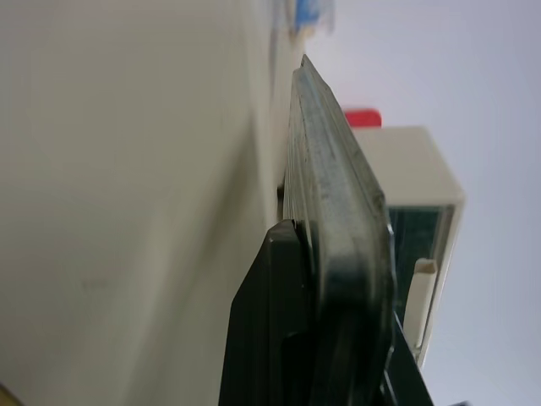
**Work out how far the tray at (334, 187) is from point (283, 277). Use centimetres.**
Approximately 2.0 centimeters

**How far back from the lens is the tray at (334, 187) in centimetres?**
Approximately 6.5 centimeters

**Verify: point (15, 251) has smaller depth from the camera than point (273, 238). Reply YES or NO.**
YES

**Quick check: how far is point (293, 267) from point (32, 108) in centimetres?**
Approximately 5.6 centimeters

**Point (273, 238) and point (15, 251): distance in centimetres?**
Approximately 4.9 centimeters

